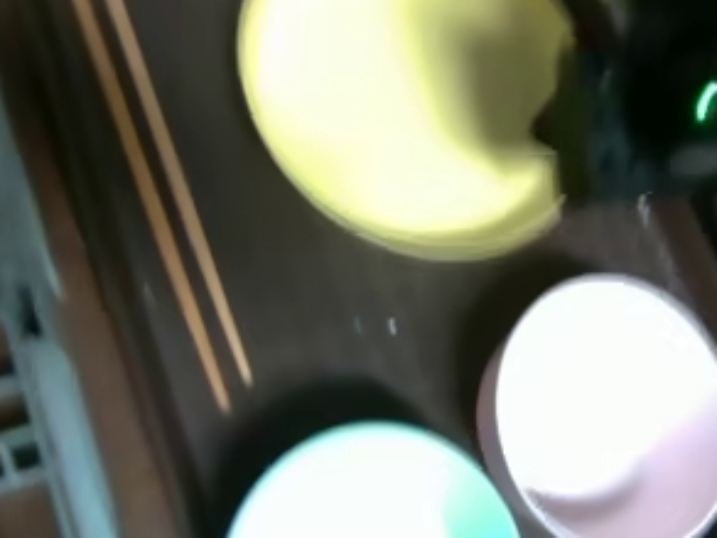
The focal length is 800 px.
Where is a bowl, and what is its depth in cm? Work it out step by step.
Location: (607, 401)
Edges: (539, 521), (696, 319)
Span in the image = sqrt((696 - 539)^2 + (521 - 319)^2) = 256 px
Actual span ≈ 11.7 cm
Depth = focal length * actual span / span in the image = 800 * 11.7 / 256 = 36.6 cm
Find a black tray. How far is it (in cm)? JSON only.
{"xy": [374, 327], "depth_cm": 36.8}
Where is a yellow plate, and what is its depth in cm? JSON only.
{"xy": [406, 25], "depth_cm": 41.4}
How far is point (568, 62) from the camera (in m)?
0.317
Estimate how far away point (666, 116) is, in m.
0.299
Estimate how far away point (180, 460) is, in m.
0.327
